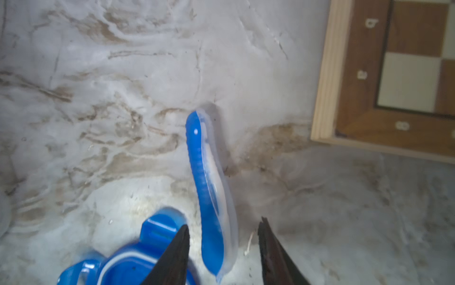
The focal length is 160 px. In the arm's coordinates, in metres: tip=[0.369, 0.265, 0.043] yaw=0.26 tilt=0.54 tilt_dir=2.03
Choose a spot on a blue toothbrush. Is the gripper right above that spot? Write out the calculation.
Blue toothbrush: at (209, 187)
Going straight down, the gripper lands at: (226, 228)
Offset right in the picture ≈ -0.012 m
Offset up in the picture ≈ 0.023 m
Picture right, in the arm's axes = (cos(yaw), sin(yaw)) = (cos(0.26), sin(0.26)) = (0.966, 0.257)
Picture up, in the arm's axes = (-sin(yaw), cos(yaw)) = (-0.257, 0.966)
Move = offset right × picture right + offset up × picture up = -0.012 × (0.966, 0.257) + 0.023 × (-0.257, 0.966) = (-0.018, 0.019) m
Target = tip + move = (0.369, 0.265) + (-0.018, 0.019) = (0.351, 0.284) m
Length of the move = √((-0.018)² + 0.019²) = 0.026 m
Lined up (within 0.02 m)? 0.026 ≥ 0.02, so no
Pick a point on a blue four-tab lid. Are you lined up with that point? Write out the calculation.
Blue four-tab lid: at (137, 261)
Going straight down, the gripper lands at: (226, 228)
Offset right in the picture ≈ -0.066 m
Offset up in the picture ≈ -0.031 m
Picture right, in the arm's axes = (cos(yaw), sin(yaw)) = (cos(0.26), sin(0.26)) = (0.966, 0.257)
Picture up, in the arm's axes = (-sin(yaw), cos(yaw)) = (-0.257, 0.966)
Move = offset right × picture right + offset up × picture up = -0.066 × (0.966, 0.257) + (-0.031) × (-0.257, 0.966) = (-0.056, -0.047) m
Target = tip + move = (0.369, 0.265) + (-0.056, -0.047) = (0.313, 0.218) m
Length of the move = √((-0.056)² + (-0.047)²) = 0.073 m
Lined up (within 0.02 m)? 0.073 ≥ 0.02, so no
